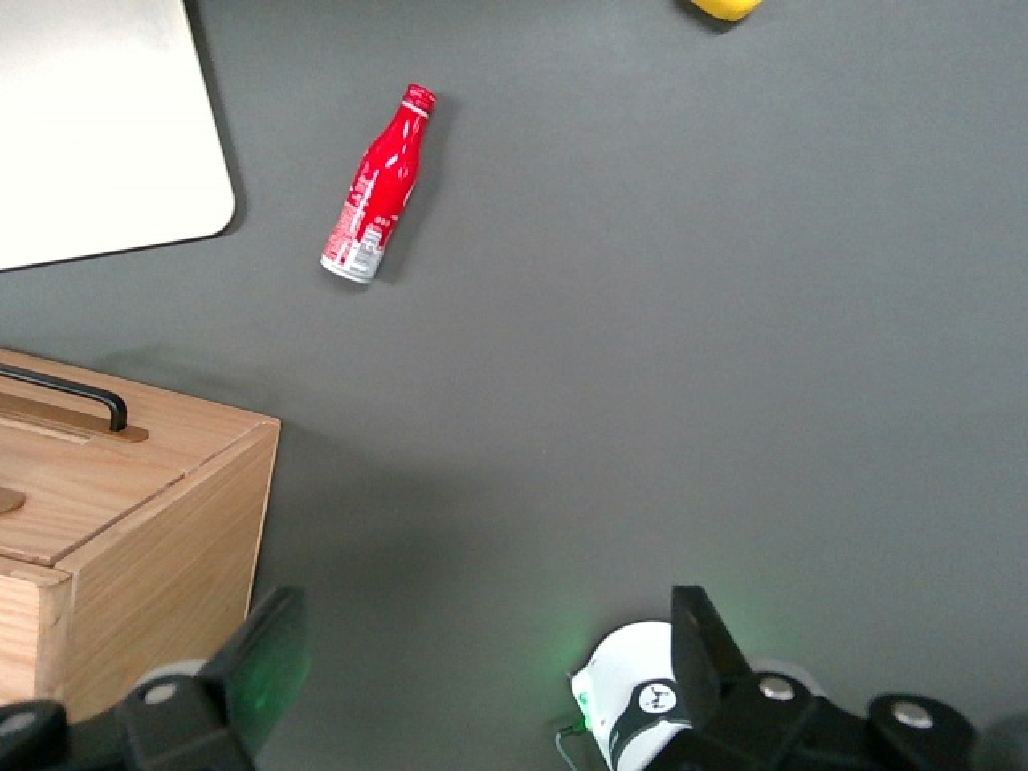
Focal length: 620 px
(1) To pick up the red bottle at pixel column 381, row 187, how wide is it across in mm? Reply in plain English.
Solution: 52mm
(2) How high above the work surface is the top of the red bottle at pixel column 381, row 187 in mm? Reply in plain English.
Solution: It reaches 43mm.
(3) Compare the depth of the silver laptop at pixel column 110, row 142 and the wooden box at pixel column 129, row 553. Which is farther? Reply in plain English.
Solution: The silver laptop is further.
